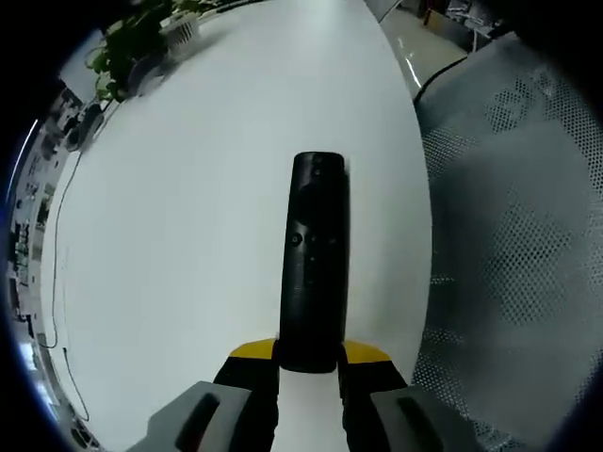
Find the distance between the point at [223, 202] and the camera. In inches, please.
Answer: Somewhere near 5.6 in.
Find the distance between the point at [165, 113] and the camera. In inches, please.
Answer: Somewhere near 7.0 in.
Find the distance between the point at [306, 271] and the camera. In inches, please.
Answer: Somewhere near 4.3 in.
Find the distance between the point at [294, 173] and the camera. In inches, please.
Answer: Somewhere near 4.8 in.
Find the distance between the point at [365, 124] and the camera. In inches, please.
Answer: Somewhere near 6.0 in.
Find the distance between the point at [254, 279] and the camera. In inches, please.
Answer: Somewhere near 5.1 in.
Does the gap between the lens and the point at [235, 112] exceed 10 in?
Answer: No.
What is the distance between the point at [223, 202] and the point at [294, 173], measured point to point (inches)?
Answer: Close to 2.5 in.
